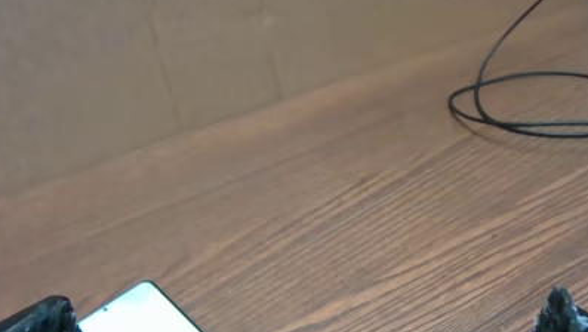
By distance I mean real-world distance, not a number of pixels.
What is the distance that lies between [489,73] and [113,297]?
0.533m

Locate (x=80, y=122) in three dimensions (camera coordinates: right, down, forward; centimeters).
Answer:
(-24.3, -5.0, 55.9)

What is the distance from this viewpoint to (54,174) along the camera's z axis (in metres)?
0.565

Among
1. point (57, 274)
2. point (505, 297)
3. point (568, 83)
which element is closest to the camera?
point (505, 297)

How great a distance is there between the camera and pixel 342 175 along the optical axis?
476mm

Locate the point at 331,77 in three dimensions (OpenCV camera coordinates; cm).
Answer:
(5.4, -12.8, 69.5)

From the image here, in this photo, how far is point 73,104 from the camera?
54.7 centimetres

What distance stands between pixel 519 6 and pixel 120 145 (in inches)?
27.62

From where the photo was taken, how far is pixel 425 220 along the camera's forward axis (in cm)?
39.6

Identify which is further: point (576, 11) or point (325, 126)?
point (576, 11)

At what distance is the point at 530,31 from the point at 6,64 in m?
0.734

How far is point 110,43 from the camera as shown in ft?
1.781

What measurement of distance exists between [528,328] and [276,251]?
0.192 m

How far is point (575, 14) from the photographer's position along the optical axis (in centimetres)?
80.5

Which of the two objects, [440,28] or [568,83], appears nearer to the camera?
[568,83]

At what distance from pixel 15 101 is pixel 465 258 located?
0.475 metres

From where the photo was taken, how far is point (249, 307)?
346mm

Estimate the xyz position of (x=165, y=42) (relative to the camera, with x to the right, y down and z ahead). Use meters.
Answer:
(-0.151, -0.146, 0.569)

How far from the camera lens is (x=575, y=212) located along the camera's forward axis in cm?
37.2

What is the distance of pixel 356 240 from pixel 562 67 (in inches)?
16.69

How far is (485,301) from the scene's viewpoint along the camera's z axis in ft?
1.031

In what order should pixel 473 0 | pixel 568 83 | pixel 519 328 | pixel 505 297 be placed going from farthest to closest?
pixel 473 0
pixel 568 83
pixel 505 297
pixel 519 328
